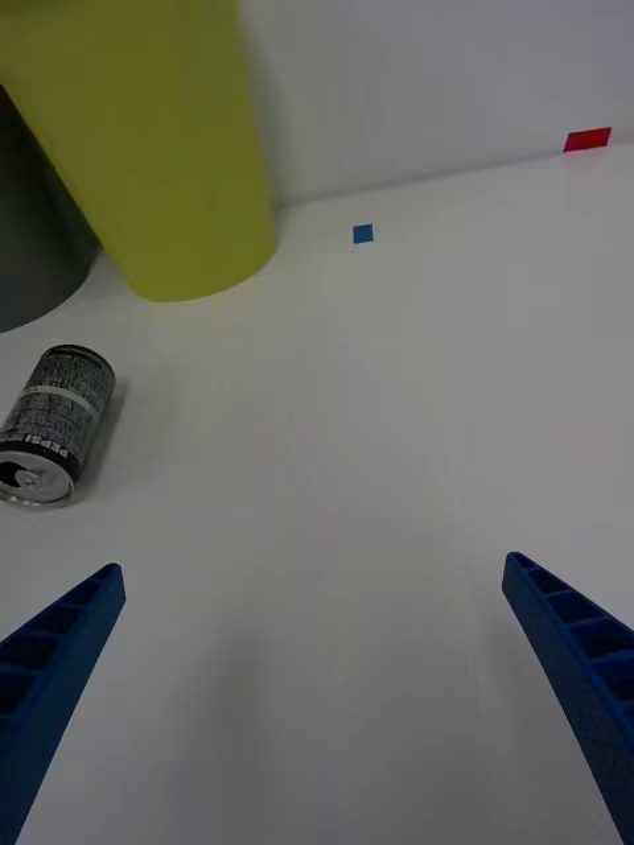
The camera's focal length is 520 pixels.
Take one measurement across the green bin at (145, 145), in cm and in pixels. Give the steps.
Actual size ≈ 16.4 cm
Edges: (49, 158), (255, 122)
Size in the image = √((255 − 49)² + (158 − 122)²) = 209 px
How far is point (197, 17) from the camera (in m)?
0.34
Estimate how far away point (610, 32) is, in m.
0.48
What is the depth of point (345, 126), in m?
0.53
